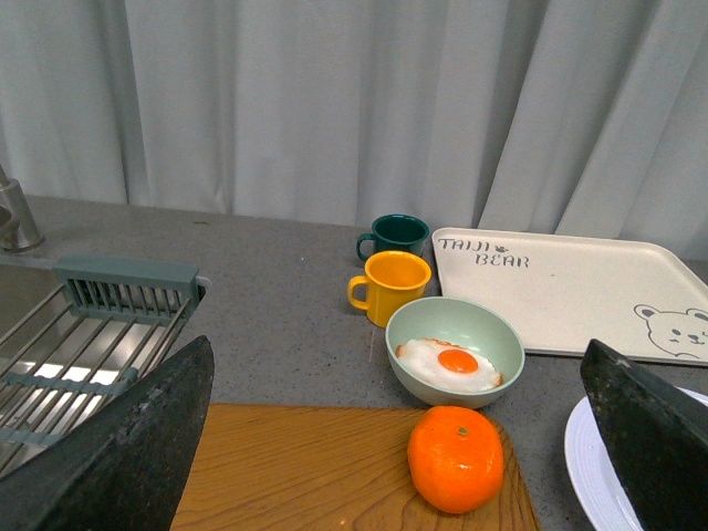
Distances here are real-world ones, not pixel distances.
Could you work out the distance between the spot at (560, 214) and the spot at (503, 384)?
16.2 inches

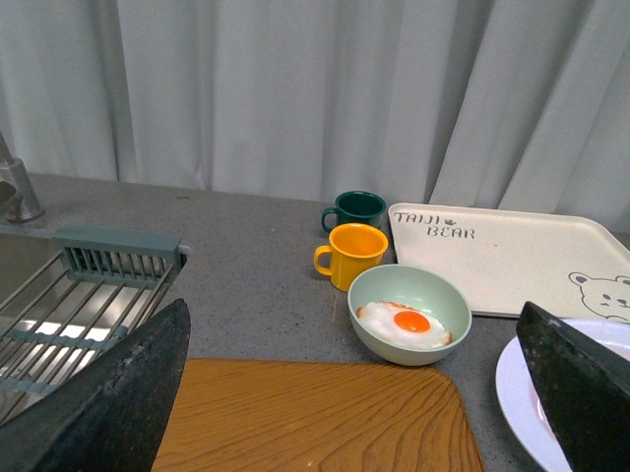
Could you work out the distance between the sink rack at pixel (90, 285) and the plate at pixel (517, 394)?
23.4 inches

